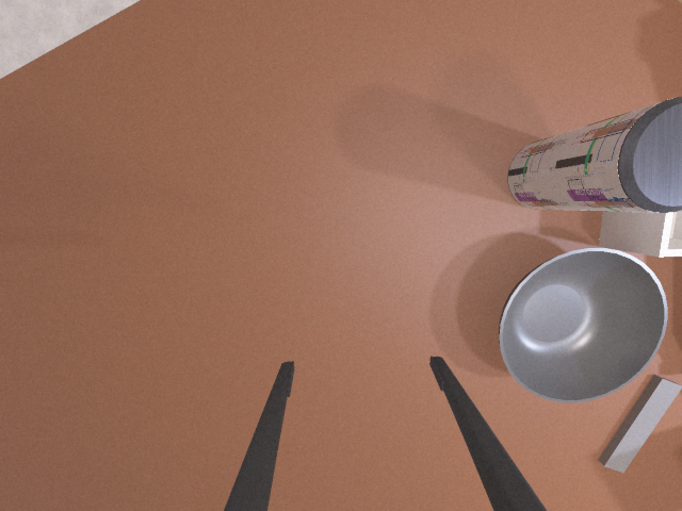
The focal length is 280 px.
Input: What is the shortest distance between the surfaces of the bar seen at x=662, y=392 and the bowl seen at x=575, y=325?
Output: 7.8 centimeters
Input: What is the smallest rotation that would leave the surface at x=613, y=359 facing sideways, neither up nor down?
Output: 37 degrees
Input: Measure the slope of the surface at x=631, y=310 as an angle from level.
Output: 49 degrees
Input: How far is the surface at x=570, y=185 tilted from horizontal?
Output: 90 degrees
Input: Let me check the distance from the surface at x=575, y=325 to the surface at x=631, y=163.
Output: 21.3 centimeters
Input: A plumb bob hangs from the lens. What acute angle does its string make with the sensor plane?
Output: 79 degrees
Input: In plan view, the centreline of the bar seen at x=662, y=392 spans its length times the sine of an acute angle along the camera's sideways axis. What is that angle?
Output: 20 degrees
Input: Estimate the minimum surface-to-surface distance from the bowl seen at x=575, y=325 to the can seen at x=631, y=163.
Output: 3.7 centimeters
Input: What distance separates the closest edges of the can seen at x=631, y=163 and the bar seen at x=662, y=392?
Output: 24.0 centimeters
